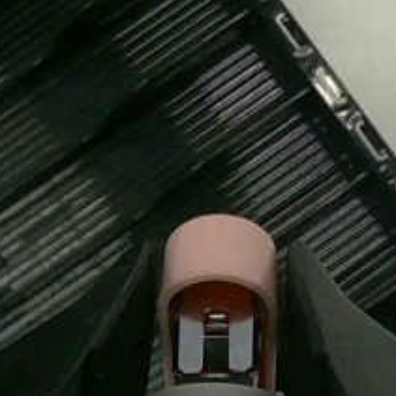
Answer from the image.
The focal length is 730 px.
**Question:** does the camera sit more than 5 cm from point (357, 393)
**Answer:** yep

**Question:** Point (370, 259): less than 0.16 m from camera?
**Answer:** nope

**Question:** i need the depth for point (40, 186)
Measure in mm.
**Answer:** 338 mm

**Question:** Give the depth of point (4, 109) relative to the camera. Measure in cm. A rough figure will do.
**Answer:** 34 cm

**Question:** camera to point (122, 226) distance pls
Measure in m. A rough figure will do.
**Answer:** 0.33 m

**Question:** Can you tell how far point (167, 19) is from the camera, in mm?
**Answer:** 333 mm

